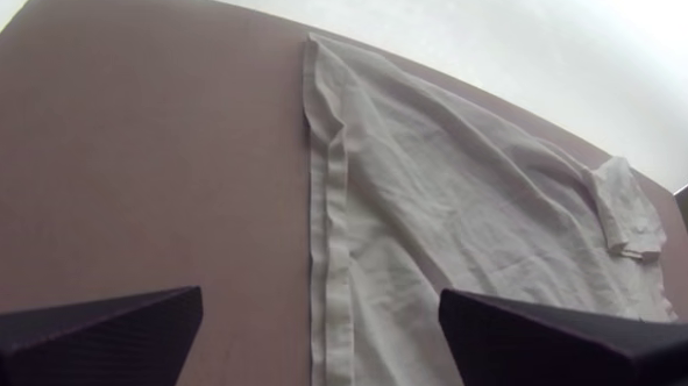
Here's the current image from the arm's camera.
I want the one farther from the camera, pixel 268,349 or pixel 64,6. -> pixel 64,6
Could you work out the distance between pixel 317,230 and pixel 150,73 (meters)? Digits only. -> 0.204
What is the depth value of pixel 317,230 (meters)? Digits only. -> 0.306
Compare the depth of pixel 344,380 and pixel 399,236. Which is farther? -> pixel 399,236
camera to pixel 150,73 distance pls
I need it in meters. Digits only. -> 0.319
If I'm looking through this camera, how far away is pixel 235,72 (meters)? Digits only. -> 0.357
